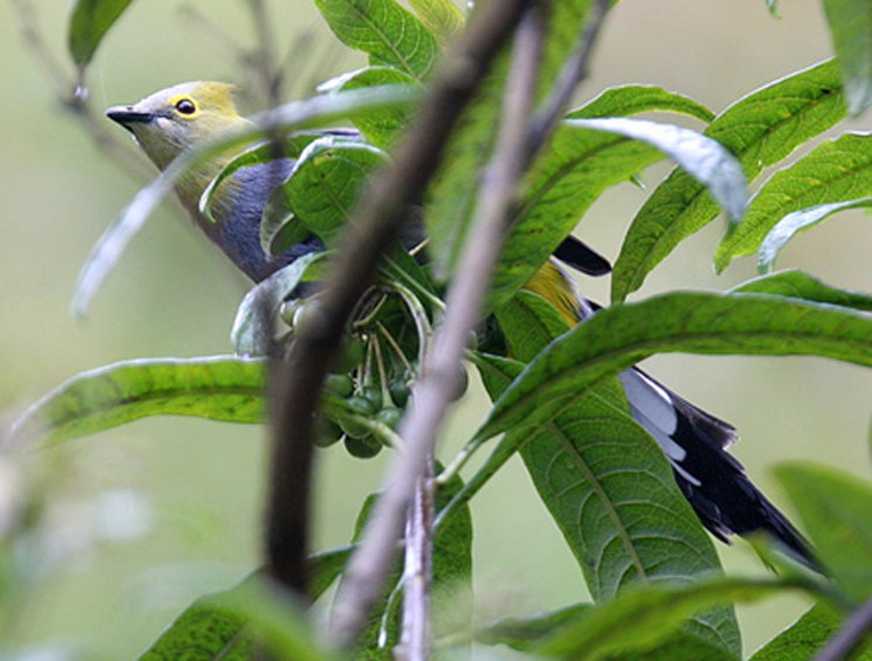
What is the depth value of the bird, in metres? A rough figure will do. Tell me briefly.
Roughly 0.59m.

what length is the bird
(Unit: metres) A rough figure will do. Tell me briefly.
Around 0.26m, longest side.

